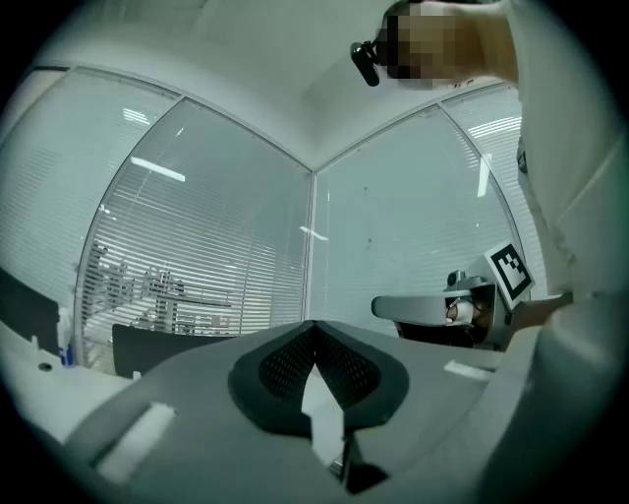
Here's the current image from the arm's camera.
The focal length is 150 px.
Compute the depth of the surface at (433, 204) in camera coordinates.
Approx. 59.4 cm.
Distance of the surface at (369, 226) from the lens?
Approx. 83.5 cm.
what is distance between the surface at (316, 237) and the surface at (364, 143)
Approx. 87.3 cm.
